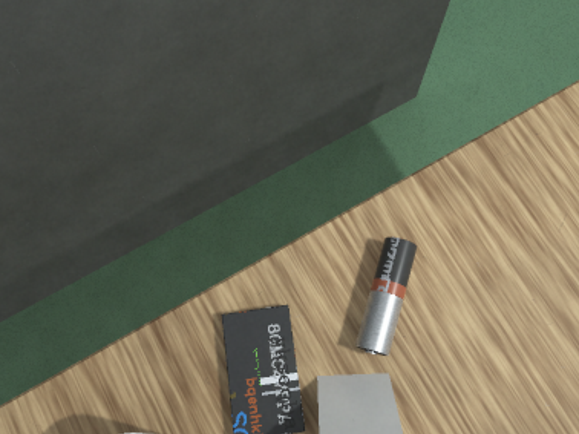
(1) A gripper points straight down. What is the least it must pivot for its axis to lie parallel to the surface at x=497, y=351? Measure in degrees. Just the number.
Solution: 90
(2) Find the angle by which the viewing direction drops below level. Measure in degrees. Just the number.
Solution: 74
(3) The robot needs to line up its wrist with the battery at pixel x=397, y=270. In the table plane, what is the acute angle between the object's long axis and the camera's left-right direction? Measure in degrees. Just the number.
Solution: 72
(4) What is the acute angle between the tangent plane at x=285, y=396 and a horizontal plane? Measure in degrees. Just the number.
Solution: 0
